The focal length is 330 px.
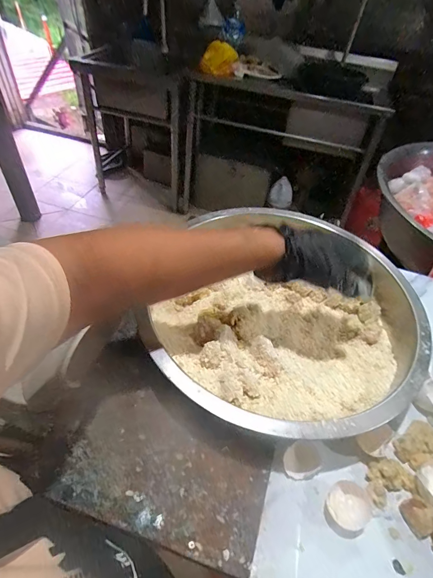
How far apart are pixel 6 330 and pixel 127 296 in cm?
11.4

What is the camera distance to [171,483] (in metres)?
0.352

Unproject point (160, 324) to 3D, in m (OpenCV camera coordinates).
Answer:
(-0.077, 0.049, 0.460)

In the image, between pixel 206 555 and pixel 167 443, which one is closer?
pixel 206 555

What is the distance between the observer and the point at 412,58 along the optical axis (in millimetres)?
1814

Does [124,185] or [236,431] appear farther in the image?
[124,185]

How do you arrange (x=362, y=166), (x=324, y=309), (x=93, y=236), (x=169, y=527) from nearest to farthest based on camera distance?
(x=93, y=236), (x=169, y=527), (x=324, y=309), (x=362, y=166)

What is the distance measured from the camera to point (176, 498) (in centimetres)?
34.3

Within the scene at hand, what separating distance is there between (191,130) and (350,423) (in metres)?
2.042

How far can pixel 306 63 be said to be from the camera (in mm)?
1862

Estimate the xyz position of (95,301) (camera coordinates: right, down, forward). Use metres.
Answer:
(-0.109, 0.012, 0.299)

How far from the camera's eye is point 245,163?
2161mm

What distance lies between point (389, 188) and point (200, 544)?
2.823 feet

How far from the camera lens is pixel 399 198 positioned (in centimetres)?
83.4

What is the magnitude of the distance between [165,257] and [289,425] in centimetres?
20.1

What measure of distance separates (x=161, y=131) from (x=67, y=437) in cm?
201.8

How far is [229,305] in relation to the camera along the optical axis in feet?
1.527

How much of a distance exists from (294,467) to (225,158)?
81.23 inches

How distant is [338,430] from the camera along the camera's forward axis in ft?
1.072

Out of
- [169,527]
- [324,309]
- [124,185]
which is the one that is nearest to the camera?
[169,527]

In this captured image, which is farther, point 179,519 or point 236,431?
point 236,431

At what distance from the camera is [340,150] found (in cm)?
193.7

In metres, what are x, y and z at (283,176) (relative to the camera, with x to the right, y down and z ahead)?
(0.424, -0.709, 2.106)
